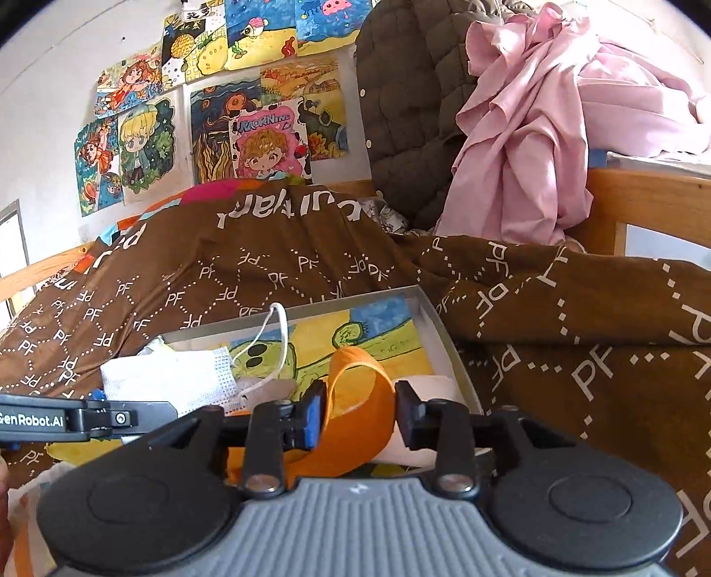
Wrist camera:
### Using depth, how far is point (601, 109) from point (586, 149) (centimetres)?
about 7.2 centimetres

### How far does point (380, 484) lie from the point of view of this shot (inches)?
about 2.1 inches

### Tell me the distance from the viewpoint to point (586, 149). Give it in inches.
about 9.7 inches

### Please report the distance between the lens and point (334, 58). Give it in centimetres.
about 85.8 centimetres

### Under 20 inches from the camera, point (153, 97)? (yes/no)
no

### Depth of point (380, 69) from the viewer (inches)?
about 24.0 inches

